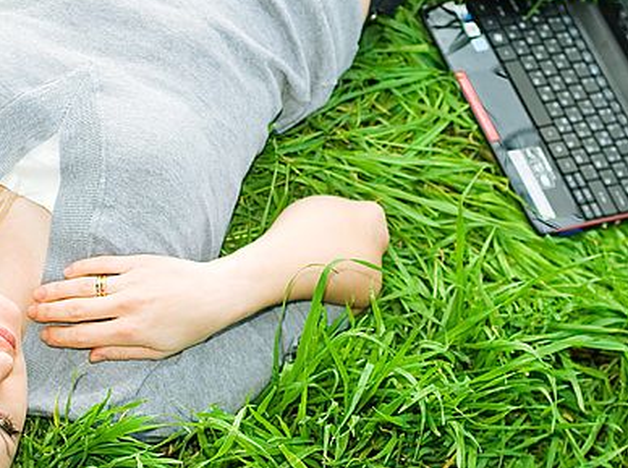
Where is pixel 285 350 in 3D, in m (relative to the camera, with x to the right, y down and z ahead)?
(-0.06, 0.23, 2.59)

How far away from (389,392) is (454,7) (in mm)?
999

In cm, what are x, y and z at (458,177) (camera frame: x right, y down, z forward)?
(32, -12, 297)

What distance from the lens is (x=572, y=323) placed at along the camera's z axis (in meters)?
2.76

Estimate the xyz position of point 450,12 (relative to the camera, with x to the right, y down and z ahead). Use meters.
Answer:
(0.31, -0.51, 3.08)

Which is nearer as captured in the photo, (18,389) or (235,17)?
(18,389)

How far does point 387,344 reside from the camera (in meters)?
2.60

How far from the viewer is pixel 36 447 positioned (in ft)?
7.76

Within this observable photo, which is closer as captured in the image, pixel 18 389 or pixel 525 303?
pixel 18 389

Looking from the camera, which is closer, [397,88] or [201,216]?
[201,216]

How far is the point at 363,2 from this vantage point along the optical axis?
9.31ft

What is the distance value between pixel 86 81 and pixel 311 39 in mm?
563

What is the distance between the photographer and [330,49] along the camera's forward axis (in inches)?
109

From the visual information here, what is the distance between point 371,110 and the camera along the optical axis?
3028mm

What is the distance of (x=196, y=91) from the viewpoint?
250 cm

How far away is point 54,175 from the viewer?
2.36 m

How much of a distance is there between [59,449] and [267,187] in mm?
804

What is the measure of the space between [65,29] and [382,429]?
100cm

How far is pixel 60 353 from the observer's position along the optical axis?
2.40 m

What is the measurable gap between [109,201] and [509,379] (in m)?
0.89

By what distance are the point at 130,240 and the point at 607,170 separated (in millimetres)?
1181
